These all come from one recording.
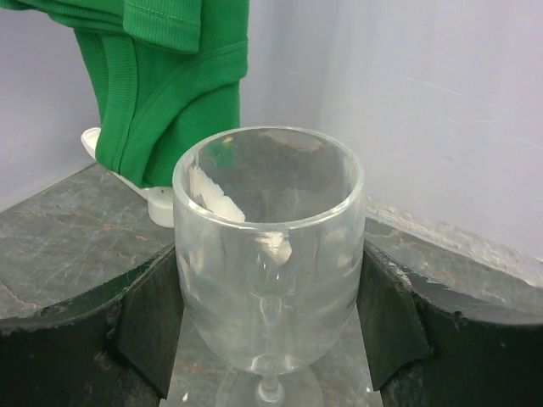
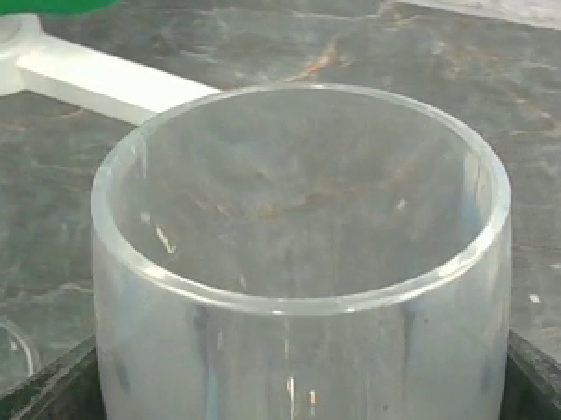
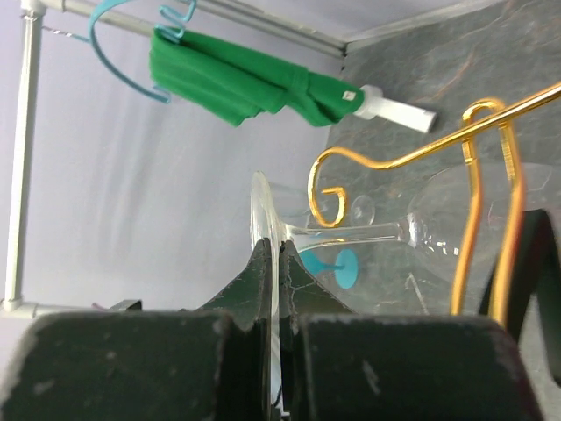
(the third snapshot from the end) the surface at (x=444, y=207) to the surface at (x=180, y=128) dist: 28 centimeters
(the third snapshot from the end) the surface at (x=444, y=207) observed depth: 35 centimeters
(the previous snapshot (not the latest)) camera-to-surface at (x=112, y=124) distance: 42 centimeters
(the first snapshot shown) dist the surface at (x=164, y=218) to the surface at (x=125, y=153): 10 centimeters
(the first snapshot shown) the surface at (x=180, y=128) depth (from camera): 26 centimeters
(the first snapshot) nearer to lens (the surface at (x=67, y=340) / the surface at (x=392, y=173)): the surface at (x=67, y=340)
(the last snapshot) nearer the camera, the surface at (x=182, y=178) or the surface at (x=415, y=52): the surface at (x=415, y=52)
